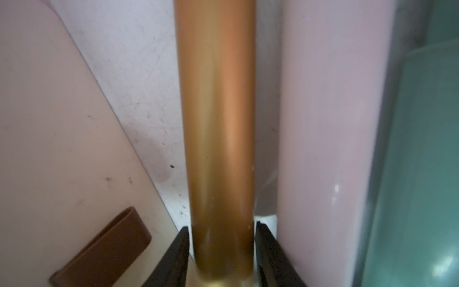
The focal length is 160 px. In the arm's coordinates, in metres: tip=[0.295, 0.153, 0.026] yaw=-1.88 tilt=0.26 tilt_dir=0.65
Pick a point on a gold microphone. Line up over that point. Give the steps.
Gold microphone: pixel (219, 124)
Going straight down, the gripper lands at: (223, 235)
Gap right in the picture ≈ 0.000 m
Gap up in the picture ≈ 0.064 m
Picture right, in the arm's axes = (cos(yaw), sin(yaw)) = (cos(-1.88), sin(-1.88)) = (-0.304, -0.953)
Picture up, in the arm's axes = (-sin(yaw), cos(yaw)) = (0.953, -0.304)
Move = gap right × picture right + gap up × picture up = 0.000 × (-0.304, -0.953) + 0.064 × (0.953, -0.304) = (0.061, -0.019) m
Target = tip + move = (0.295, 0.153) + (0.061, -0.019) = (0.356, 0.134) m
Distance to move = √(0.061² + (-0.019)²) = 0.064 m
Lined up before the move (within 0.02 m)? 0.064 ≥ 0.02, so no
